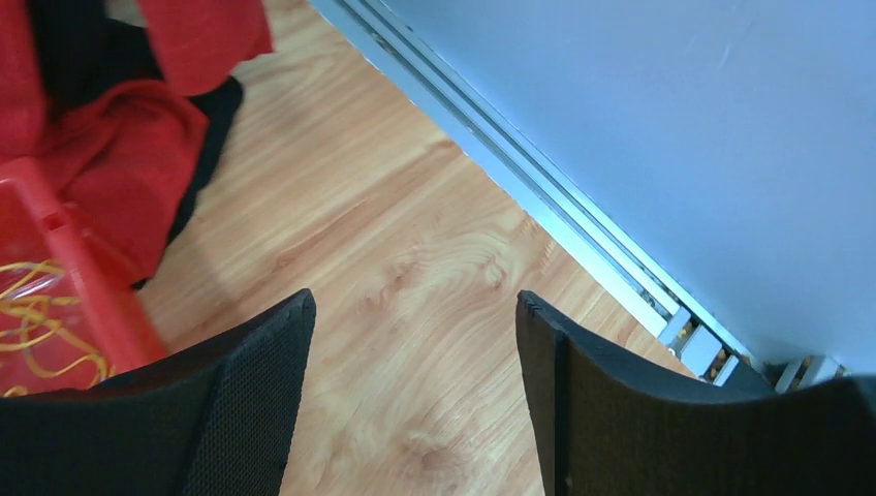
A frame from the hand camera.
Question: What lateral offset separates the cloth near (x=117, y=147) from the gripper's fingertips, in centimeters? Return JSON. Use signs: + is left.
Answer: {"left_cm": 17.8}

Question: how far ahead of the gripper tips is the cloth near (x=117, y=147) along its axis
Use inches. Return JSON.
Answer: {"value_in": 5.0}

